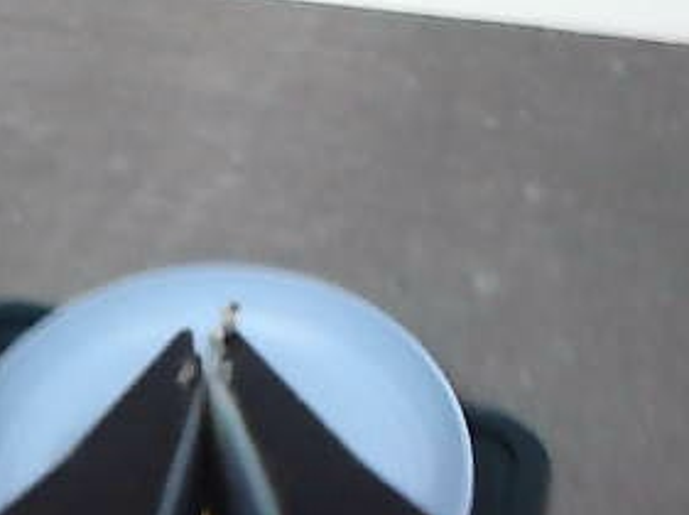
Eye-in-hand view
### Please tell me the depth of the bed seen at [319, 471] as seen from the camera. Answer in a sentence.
I can't see the bed here.

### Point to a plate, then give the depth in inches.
[359, 408], 18.8 inches

